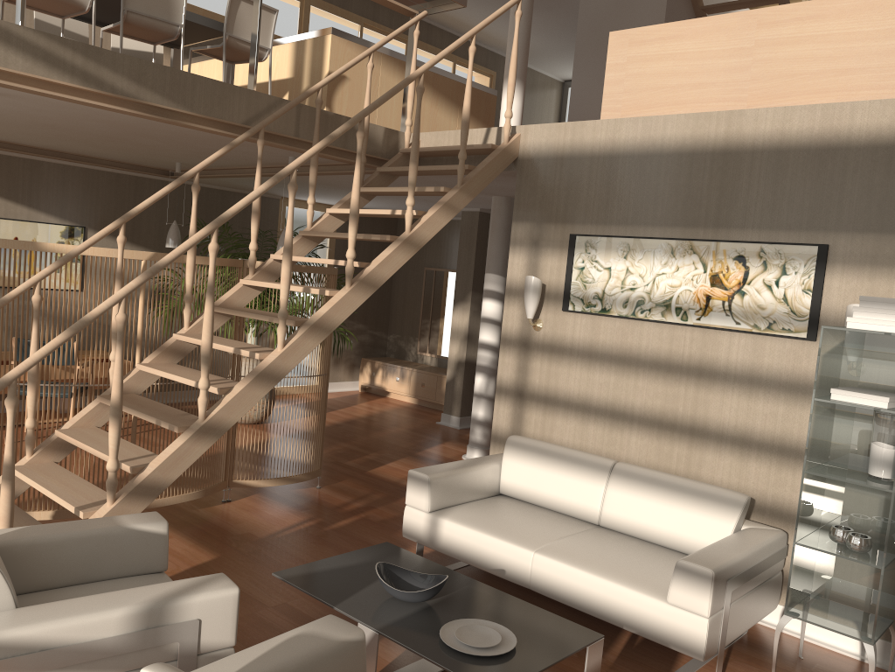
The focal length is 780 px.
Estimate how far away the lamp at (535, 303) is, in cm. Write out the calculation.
Endpoints: (536, 277), (534, 329)
Physical span: about 33.8 cm
Span in the image = sqrt((536 - 534)^2 + (329 - 277)^2) = 52 px
Distance = focal length * physical span / span in the image = 780 * 33.8 / 52 = 507.0 cm
